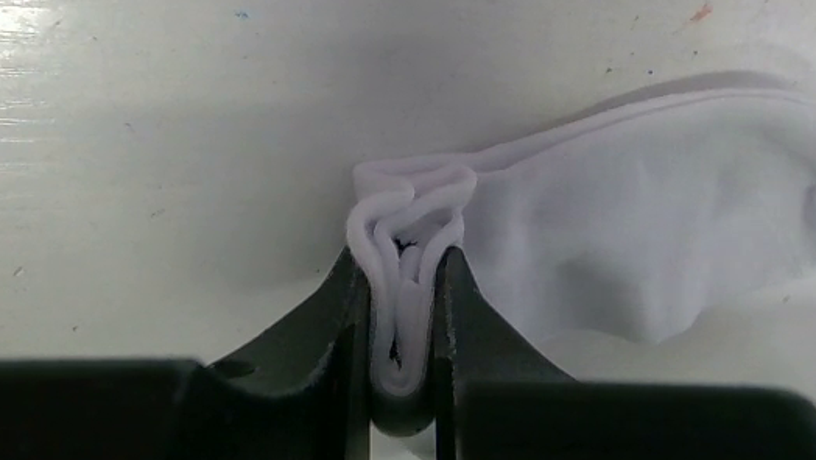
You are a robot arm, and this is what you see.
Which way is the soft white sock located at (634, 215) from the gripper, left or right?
Right for the soft white sock located at (634, 215).
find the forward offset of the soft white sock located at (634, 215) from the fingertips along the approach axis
The soft white sock located at (634, 215): 2.8 cm.
